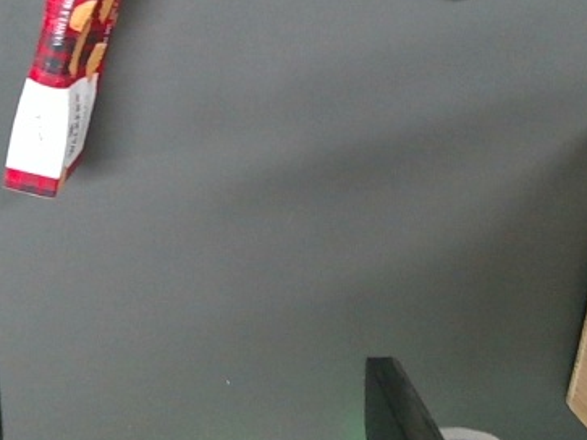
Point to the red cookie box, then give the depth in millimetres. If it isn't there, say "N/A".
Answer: (67,59), 468 mm
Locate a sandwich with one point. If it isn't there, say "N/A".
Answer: N/A
